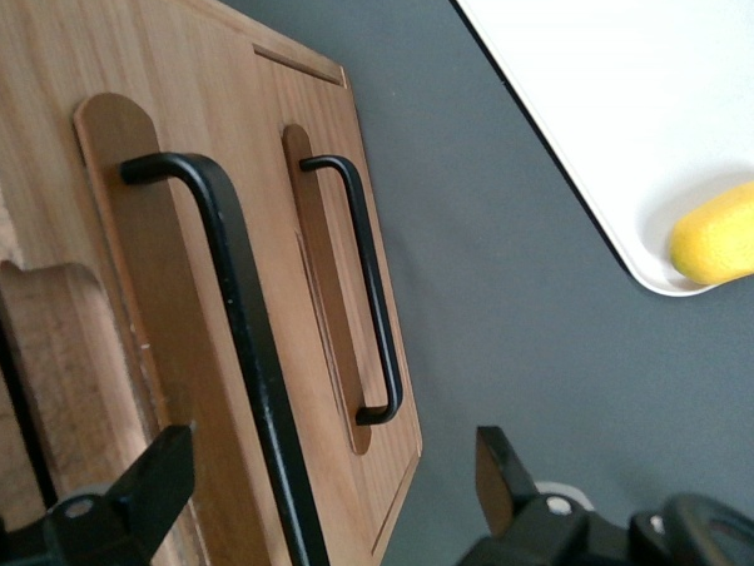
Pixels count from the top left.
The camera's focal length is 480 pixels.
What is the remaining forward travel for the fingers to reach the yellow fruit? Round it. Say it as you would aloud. six inches
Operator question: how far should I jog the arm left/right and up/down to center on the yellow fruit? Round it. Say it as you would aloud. right: nine inches, up: two inches
